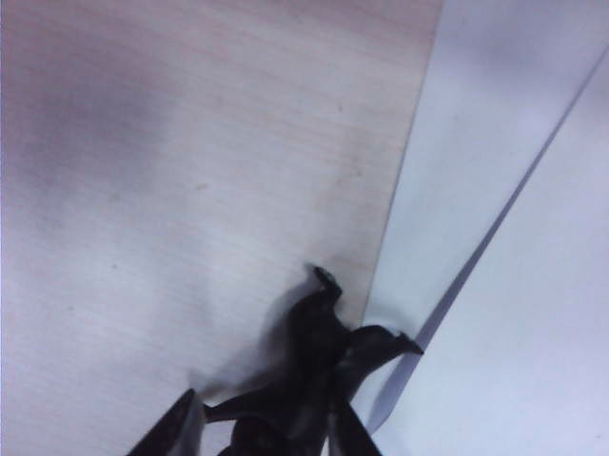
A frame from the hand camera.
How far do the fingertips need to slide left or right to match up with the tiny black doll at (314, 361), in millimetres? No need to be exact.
10 mm right.
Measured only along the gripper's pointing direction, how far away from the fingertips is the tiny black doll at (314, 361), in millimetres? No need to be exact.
~13 mm.
